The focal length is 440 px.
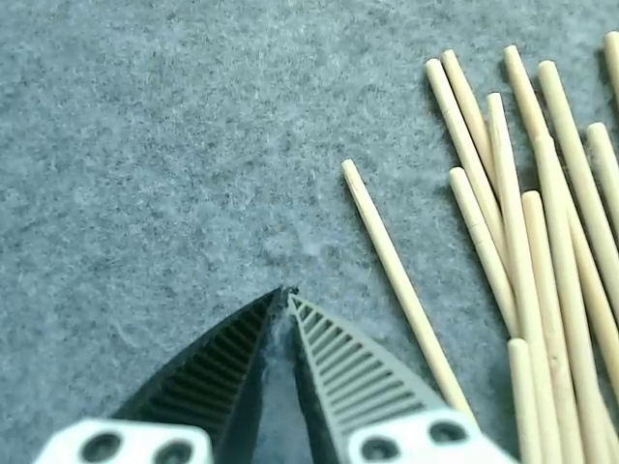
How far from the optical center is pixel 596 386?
0.406 ft

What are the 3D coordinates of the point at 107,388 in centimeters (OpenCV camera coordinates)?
(-6.6, 5.1, 14.3)

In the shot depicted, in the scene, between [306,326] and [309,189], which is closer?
[306,326]

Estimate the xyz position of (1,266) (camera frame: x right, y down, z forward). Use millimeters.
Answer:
(-109, 12, 154)

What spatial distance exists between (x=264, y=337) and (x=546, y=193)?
9.8cm

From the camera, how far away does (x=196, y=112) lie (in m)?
0.160

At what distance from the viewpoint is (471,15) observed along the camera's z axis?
0.159 metres

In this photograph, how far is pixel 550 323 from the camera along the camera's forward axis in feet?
0.420

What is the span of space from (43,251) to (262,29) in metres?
0.113

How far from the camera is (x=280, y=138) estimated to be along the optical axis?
15.6 centimetres

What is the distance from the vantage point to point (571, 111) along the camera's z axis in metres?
0.149

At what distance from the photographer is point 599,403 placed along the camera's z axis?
0.401 ft

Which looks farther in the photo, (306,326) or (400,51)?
(400,51)

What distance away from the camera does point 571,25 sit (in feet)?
0.511

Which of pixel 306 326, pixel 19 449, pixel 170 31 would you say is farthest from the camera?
pixel 170 31

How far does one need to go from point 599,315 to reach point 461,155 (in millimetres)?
64

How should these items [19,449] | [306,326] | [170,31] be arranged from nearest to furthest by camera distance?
[306,326]
[19,449]
[170,31]

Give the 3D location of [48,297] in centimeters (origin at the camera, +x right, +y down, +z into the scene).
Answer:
(-9.0, 2.2, 15.1)

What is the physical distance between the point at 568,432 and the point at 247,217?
0.116 meters

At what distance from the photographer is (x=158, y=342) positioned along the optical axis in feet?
0.475

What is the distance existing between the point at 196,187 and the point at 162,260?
2.8 cm

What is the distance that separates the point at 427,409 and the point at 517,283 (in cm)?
6.6
